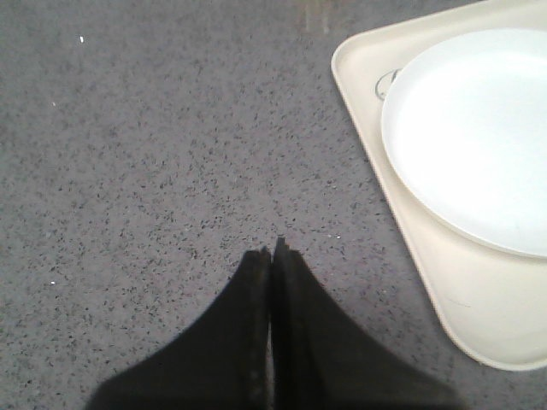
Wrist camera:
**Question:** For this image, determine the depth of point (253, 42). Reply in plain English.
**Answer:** Along the camera's viewing axis, point (253, 42) is 39.1 centimeters out.

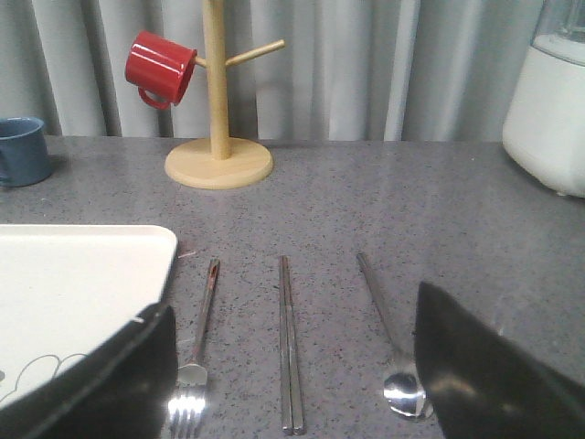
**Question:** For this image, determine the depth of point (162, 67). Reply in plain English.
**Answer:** Along the camera's viewing axis, point (162, 67) is 53.9 centimeters out.

